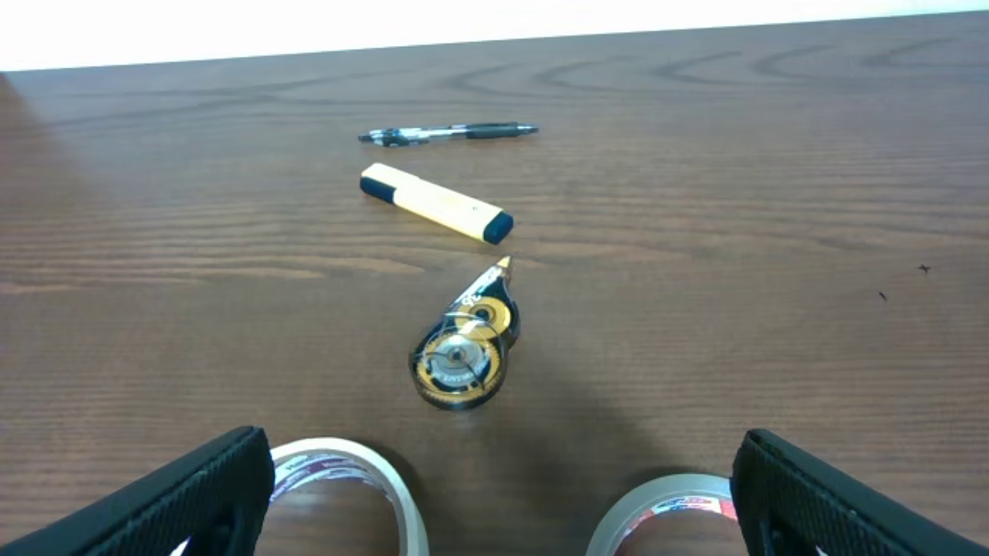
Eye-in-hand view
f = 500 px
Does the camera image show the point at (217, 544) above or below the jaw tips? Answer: Below
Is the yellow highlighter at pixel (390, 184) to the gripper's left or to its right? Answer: Left
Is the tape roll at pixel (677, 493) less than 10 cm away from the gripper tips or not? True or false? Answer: False
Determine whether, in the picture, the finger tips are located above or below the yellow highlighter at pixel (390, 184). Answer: Below
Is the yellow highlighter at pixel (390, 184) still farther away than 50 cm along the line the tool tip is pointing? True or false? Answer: False
